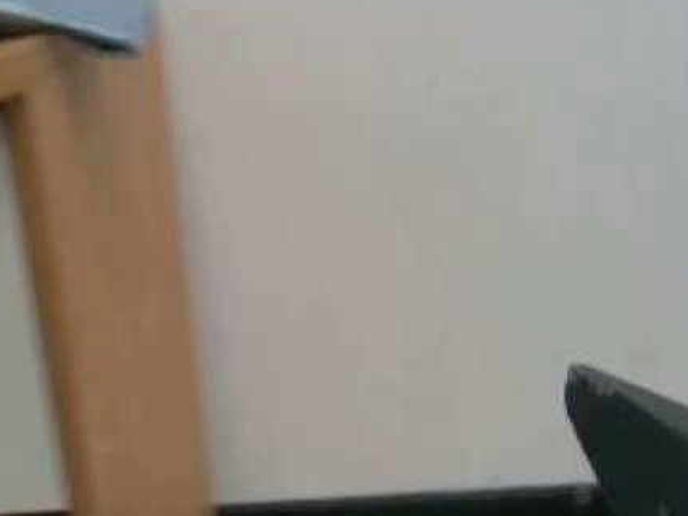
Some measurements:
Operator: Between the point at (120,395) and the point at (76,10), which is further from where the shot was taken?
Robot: The point at (120,395)
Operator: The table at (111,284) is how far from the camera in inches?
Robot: 17.2 in
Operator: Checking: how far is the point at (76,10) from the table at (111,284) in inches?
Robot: 5.1 in
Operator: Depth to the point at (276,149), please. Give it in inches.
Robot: 27.6 in
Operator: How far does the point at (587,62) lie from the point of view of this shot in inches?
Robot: 28.0 in
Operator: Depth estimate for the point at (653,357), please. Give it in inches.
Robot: 31.0 in
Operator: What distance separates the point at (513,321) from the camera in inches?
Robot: 30.1 in
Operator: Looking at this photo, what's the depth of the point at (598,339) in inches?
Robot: 30.6 in
